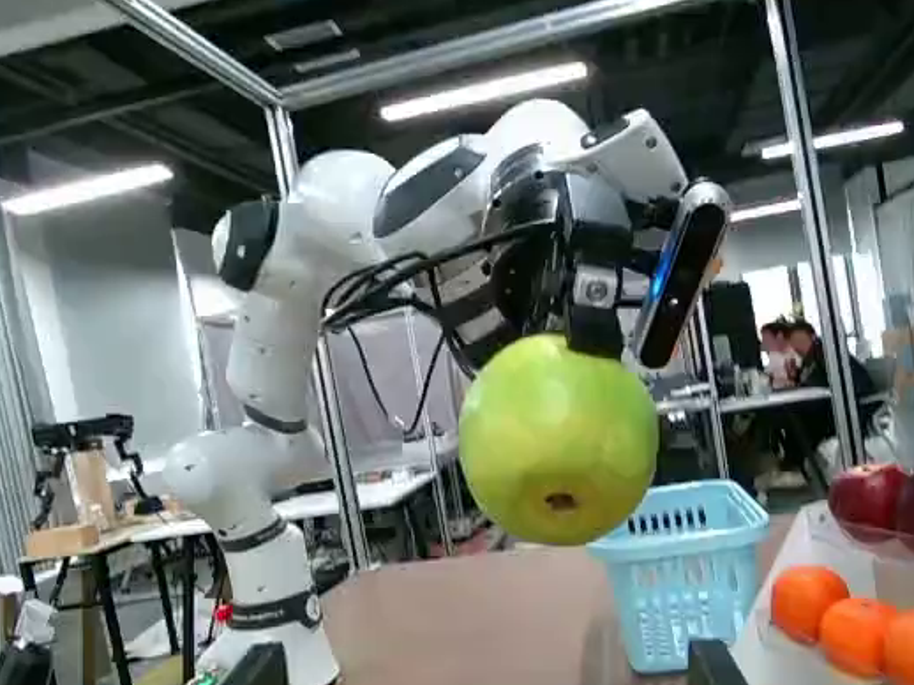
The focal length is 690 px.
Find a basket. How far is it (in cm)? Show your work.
Pixel: (687, 572)
Opposite edges: (612, 599), (761, 545)
Apparent span = sqrt((761 - 612)^2 + (599 - 545)^2) = 158 px
Real span ≈ 19.4 cm
Distance from the camera = focal length * real span / apparent span = 690 * 19.4 / 158 = 84.7 cm
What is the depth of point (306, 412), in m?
0.911
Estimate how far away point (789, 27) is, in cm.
136.6
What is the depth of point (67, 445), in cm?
279.4
